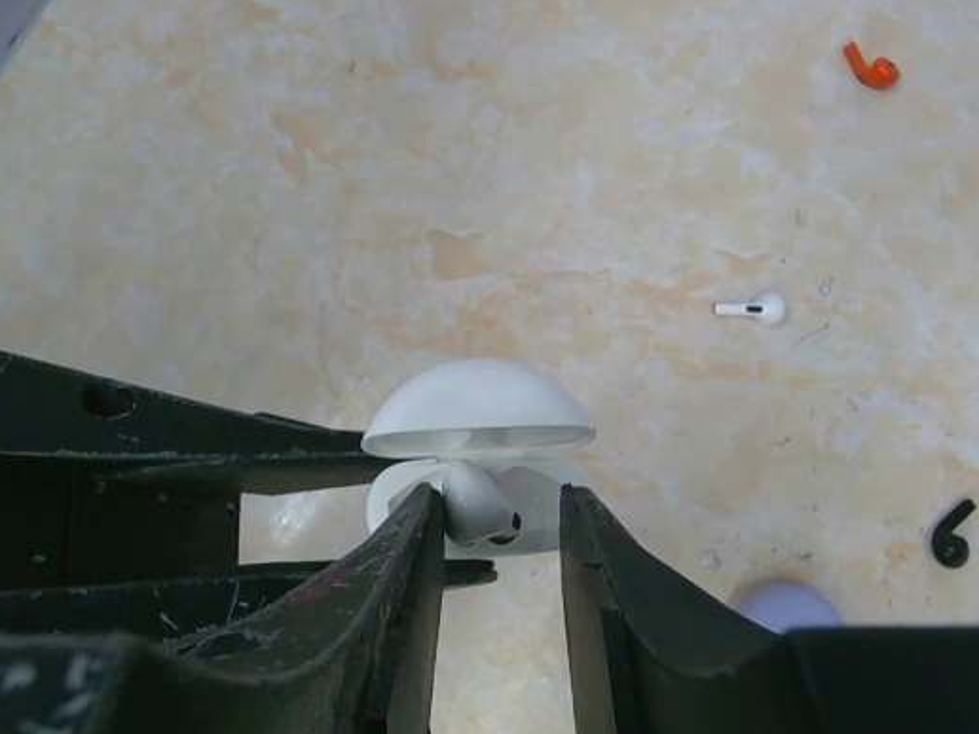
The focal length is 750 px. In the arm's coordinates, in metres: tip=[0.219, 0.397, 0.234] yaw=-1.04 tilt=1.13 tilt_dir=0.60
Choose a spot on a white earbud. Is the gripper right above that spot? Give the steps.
White earbud: pixel (479, 514)
Where the gripper would land: (510, 499)
Gap right in the image ≈ -0.006 m
Gap up in the image ≈ -0.003 m
Image right, in the arm's axes = (cos(yaw), sin(yaw)) = (cos(-1.04), sin(-1.04)) = (0.506, -0.862)
Image up, in the arm's axes = (-sin(yaw), cos(yaw)) = (0.862, 0.506)
Move = gap right × image right + gap up × image up = -0.006 × (0.506, -0.862) + (-0.003) × (0.862, 0.506) = (-0.006, 0.004) m
Target = tip + move = (0.219, 0.397) + (-0.006, 0.004) = (0.213, 0.401) m
Length of the move = √((-0.006)² + 0.004²) = 0.007 m
Lined up (within 0.02 m)? 0.007 < 0.02, so yes
